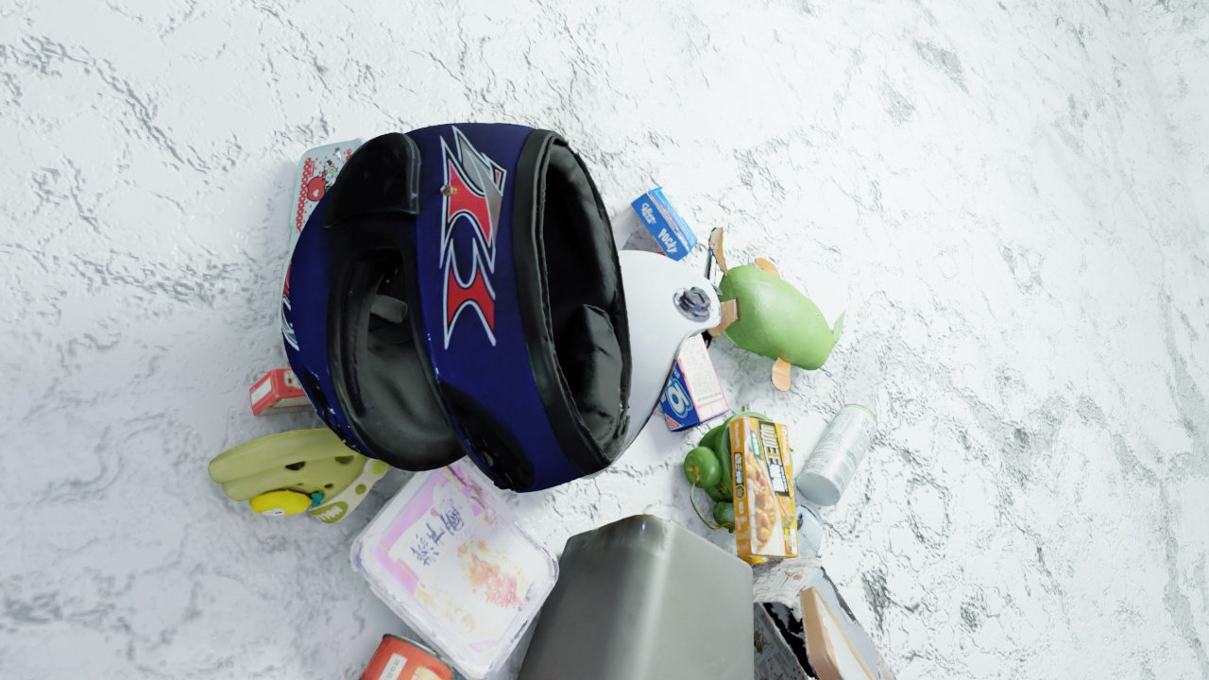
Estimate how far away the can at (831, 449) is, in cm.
113.5
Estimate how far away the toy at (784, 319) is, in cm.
111.1
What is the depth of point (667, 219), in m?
1.020
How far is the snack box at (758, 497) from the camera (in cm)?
98.1
